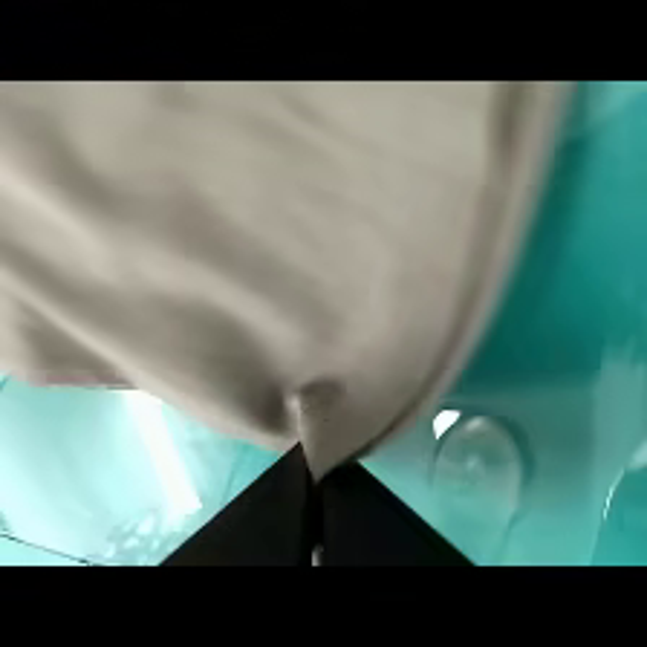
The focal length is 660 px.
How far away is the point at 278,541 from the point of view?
11.2cm

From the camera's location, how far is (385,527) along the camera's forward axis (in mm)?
116

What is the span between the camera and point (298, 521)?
119 millimetres

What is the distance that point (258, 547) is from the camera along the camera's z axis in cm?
10.8

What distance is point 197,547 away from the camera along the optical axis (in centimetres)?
10.8
